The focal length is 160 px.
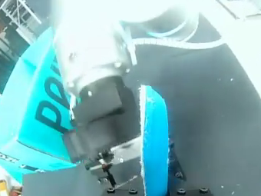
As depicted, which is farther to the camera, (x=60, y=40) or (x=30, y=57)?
(x=30, y=57)

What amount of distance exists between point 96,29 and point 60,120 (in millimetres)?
202

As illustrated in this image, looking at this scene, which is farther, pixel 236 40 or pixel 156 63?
pixel 236 40

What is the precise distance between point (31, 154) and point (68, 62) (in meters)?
0.186

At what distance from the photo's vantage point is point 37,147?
0.233m

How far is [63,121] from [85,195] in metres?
0.154

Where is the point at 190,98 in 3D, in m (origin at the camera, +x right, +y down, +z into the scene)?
(0.105, 0.000, 0.270)

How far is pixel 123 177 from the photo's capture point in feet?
0.831

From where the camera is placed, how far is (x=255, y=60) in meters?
0.944

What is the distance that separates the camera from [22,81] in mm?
505

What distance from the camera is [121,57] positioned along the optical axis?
19.0 cm

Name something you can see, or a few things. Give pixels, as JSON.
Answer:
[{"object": "blue insole", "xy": [155, 149]}]

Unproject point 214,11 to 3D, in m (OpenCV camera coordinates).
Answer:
(0.862, -0.986, 1.416)

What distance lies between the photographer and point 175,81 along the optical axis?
12.00 inches

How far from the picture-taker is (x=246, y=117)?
0.204m

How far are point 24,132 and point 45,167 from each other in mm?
146

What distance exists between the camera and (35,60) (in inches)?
21.45

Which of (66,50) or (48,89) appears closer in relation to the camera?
(66,50)
